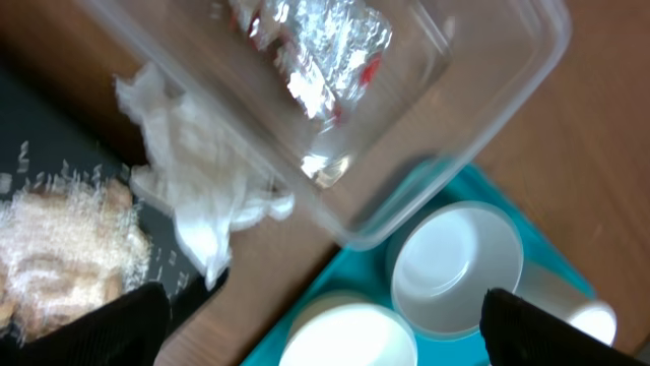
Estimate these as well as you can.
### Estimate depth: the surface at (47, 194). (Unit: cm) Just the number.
23.6

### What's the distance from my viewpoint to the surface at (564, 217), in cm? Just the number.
35.0

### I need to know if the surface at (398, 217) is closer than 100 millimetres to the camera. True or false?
false

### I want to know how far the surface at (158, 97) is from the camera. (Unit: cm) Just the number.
24.4

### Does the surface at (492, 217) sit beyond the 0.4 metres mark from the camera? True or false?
false

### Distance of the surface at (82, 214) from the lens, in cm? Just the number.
24.1

